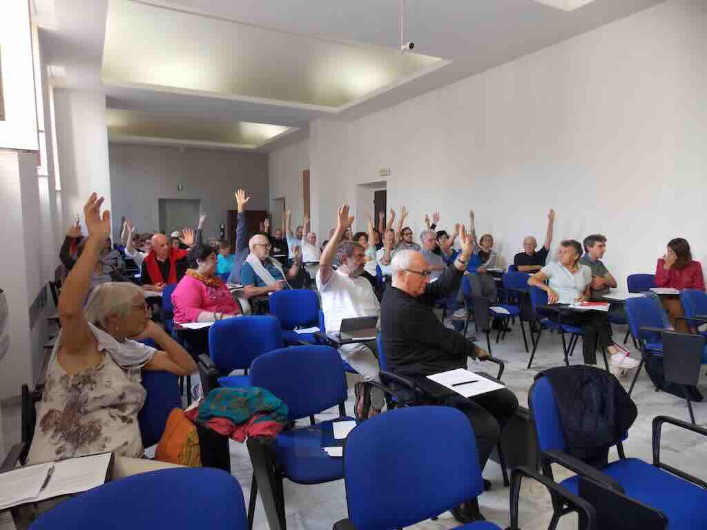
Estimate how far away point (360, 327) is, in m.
2.875
